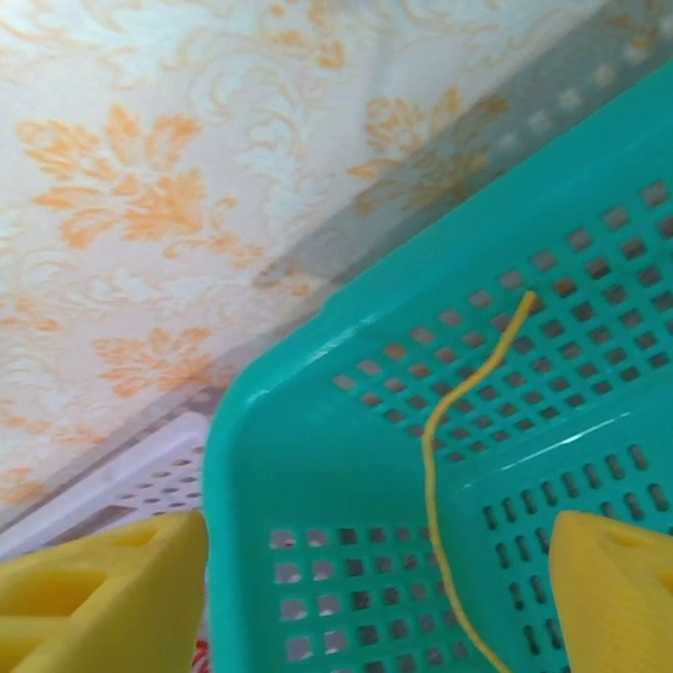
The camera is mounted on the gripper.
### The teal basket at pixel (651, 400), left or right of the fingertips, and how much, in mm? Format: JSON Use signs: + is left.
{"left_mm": -98}

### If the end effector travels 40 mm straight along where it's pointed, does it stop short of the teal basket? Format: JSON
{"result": true}

